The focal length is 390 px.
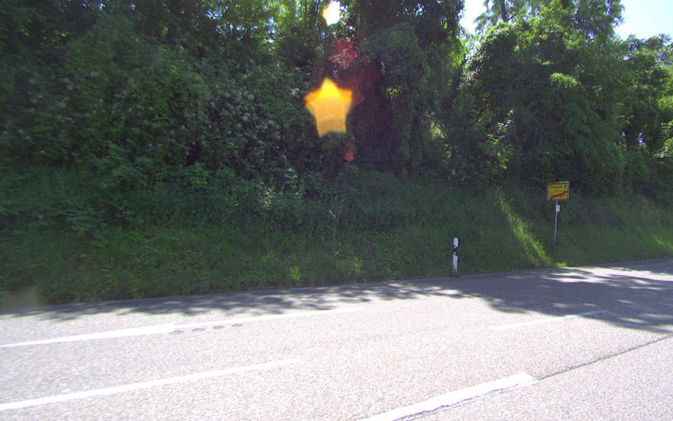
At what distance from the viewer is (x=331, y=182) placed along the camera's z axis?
582 inches

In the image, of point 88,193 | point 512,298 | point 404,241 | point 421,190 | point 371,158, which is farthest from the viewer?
point 371,158

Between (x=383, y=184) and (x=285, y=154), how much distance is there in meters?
3.72

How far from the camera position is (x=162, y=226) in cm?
979

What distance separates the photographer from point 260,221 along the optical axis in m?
11.0

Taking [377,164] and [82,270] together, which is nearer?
[82,270]

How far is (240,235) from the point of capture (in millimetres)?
10586

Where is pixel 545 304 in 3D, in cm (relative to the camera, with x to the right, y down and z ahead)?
(407, 176, 746)

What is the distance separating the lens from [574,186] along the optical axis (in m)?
21.0

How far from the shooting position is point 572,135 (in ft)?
59.7

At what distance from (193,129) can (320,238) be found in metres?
4.58

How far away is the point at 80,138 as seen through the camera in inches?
417

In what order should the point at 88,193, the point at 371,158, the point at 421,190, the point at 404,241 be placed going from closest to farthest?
the point at 88,193, the point at 404,241, the point at 421,190, the point at 371,158

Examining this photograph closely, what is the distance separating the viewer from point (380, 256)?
1175 cm

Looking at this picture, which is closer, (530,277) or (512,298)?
(512,298)

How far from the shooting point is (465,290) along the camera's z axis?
9111mm

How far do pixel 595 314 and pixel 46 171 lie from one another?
12904 millimetres

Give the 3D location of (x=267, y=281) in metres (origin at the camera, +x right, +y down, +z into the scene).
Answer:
(-1.65, 1.65, 9.54)

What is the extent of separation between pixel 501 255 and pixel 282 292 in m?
8.30

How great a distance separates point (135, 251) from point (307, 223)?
442 centimetres

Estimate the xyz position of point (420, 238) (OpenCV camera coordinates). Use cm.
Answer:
(273, 87, 1271)

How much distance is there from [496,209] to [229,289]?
1117 centimetres

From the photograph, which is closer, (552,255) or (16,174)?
(16,174)
